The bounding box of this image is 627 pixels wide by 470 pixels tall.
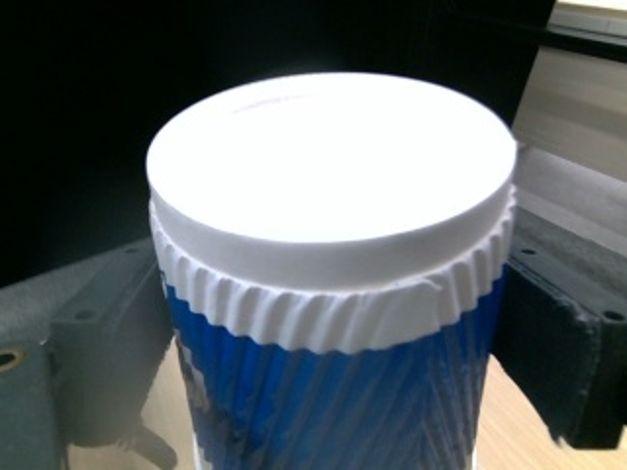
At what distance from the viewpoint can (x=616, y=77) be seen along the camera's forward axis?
4.485ft

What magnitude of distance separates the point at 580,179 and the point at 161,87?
170.7 cm

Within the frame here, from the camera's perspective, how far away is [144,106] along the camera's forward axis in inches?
42.74

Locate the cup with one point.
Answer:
(332,294)

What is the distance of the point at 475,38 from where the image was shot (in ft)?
3.966

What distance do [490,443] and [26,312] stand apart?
159.8 cm

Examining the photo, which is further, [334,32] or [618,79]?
[618,79]

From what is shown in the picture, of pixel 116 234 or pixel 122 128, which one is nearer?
pixel 122 128

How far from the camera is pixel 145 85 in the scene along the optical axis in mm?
1053

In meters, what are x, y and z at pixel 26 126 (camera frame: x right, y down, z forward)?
(-0.715, -0.271, 1.008)

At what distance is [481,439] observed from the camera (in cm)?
40.5

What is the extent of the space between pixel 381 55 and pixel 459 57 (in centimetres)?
22.7

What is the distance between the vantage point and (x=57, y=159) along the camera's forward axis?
42.89 inches

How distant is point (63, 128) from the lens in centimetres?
104.6

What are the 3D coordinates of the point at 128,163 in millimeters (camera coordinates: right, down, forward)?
(-524, -202, 1169)

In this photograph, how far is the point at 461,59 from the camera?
1242mm

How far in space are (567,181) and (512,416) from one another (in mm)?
1735

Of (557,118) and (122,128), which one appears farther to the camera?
(557,118)
